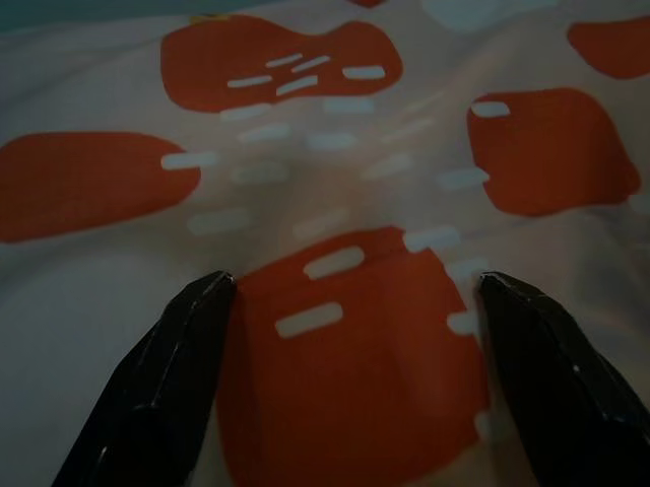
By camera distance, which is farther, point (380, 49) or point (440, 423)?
point (380, 49)

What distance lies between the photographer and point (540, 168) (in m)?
0.123

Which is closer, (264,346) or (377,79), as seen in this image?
(264,346)

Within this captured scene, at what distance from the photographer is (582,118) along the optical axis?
13.0 cm

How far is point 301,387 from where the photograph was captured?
95mm

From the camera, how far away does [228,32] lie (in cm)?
16.0

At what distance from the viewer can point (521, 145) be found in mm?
126

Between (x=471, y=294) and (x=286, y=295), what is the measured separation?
0.047 metres

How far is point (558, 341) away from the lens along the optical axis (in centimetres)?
7.5

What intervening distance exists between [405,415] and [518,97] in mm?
105

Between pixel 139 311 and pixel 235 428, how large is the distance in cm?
3.6

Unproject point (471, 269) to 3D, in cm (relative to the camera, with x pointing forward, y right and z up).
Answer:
(11.0, 3.8, -0.7)

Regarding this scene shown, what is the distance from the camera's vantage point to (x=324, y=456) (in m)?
0.089

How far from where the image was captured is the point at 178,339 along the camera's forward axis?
0.244ft

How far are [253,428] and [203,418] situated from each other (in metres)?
0.014

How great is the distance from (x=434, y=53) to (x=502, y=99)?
30 mm

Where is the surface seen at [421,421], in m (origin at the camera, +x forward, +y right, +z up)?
(0.092, 0.021, -0.040)

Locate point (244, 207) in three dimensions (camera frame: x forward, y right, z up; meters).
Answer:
(0.115, -0.023, 0.010)

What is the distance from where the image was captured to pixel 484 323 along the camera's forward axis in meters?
0.103

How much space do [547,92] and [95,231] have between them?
14.3cm
